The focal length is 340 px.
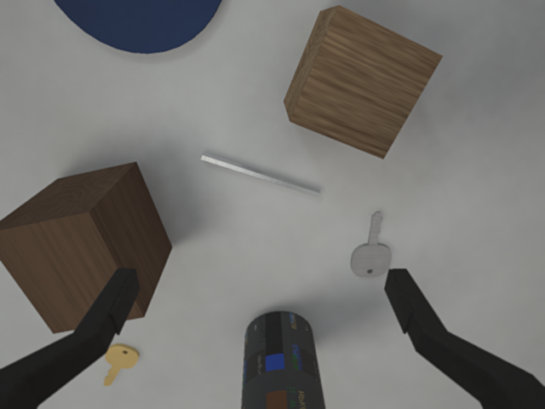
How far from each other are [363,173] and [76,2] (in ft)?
0.569

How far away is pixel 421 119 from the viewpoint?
194 millimetres

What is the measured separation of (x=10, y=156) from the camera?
0.196 meters

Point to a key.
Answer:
[371,253]

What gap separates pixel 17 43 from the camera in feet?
0.557

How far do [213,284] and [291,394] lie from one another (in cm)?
8.9

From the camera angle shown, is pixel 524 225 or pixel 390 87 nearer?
pixel 390 87

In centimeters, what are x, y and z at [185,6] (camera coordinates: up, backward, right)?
(9.4, -16.1, -4.2)

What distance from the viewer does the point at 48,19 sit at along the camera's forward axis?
0.543 ft

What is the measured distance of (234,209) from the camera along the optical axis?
0.711ft

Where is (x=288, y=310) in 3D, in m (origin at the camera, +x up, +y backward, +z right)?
(-0.081, -0.258, 0.012)

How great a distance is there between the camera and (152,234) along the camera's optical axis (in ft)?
0.659

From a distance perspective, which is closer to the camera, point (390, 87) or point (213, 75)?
point (390, 87)

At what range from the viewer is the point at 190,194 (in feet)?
0.692

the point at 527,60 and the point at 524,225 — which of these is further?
the point at 524,225

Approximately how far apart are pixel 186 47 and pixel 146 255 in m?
0.113

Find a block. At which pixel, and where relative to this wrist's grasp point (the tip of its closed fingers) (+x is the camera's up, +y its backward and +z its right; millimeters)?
(358, 81), offset (78, -12, 38)

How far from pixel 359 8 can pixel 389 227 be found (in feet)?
0.432

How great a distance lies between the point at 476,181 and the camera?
21.3 centimetres
